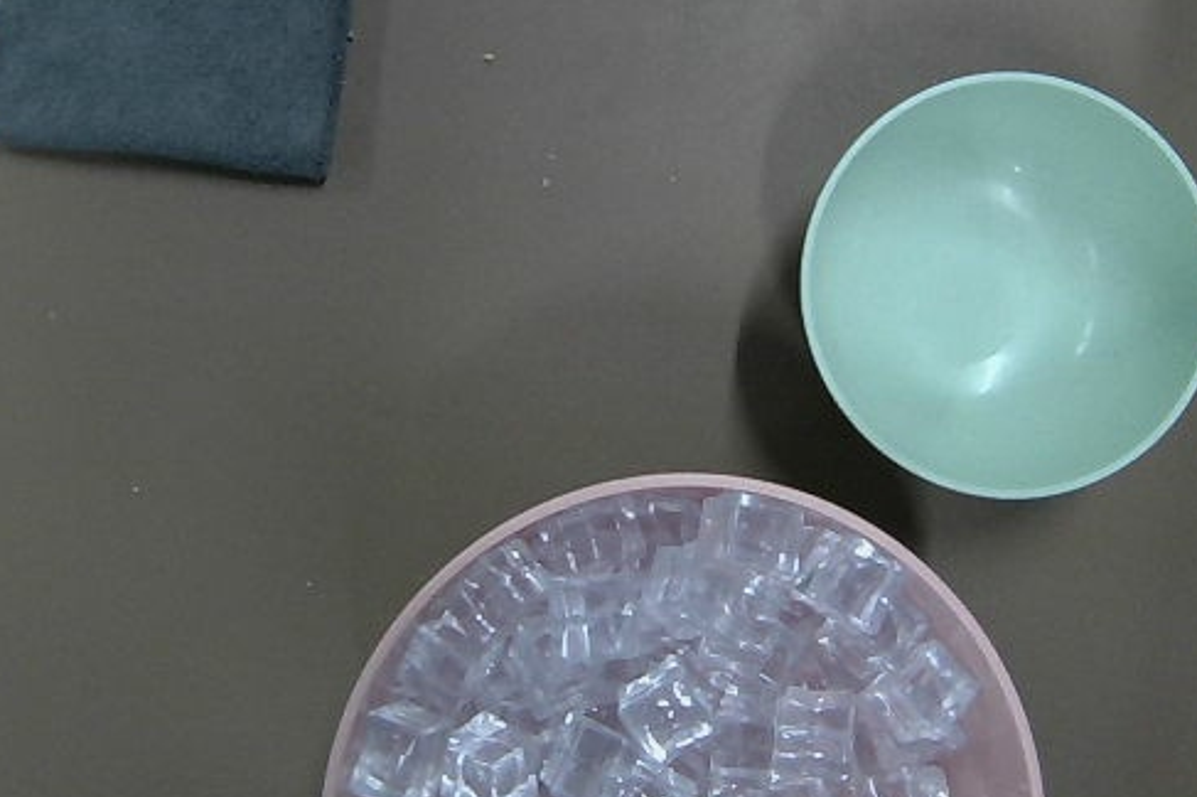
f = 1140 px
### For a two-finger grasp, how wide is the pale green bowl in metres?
Roughly 0.134 meters

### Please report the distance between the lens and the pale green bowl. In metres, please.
Roughly 0.405 meters

